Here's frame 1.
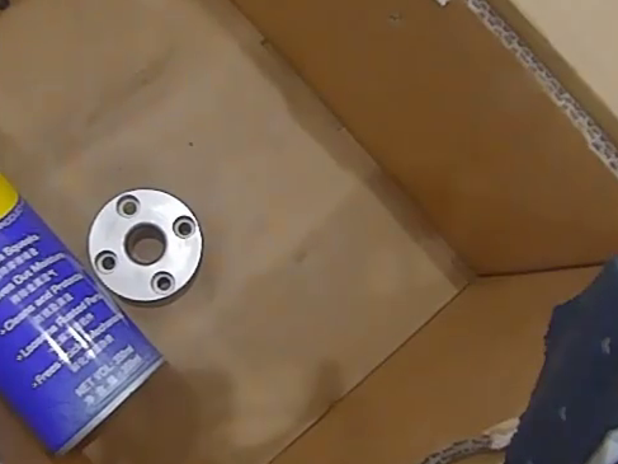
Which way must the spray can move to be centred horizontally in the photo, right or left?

right

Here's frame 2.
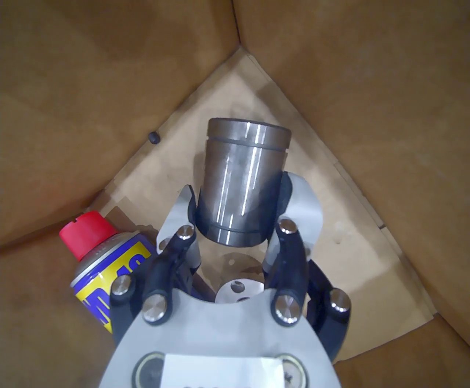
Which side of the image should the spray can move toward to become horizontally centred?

right

